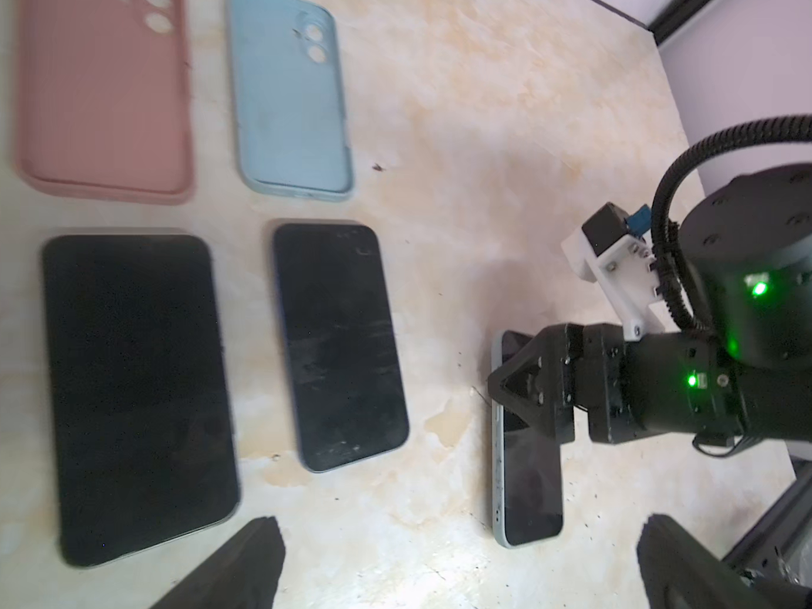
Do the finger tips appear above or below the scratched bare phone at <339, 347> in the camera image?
below

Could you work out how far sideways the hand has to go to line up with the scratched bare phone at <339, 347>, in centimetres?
left by 7.4 cm

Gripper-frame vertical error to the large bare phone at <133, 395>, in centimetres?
down by 3.2 cm

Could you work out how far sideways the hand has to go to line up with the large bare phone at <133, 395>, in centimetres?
left by 15.9 cm

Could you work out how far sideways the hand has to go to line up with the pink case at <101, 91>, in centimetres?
left by 19.8 cm

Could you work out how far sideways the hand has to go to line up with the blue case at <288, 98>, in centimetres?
left by 11.8 cm

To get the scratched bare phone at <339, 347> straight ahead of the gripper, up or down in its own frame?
down

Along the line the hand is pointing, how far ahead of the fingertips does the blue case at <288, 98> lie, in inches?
10.2 in

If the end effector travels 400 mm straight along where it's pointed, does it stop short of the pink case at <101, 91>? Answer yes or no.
no

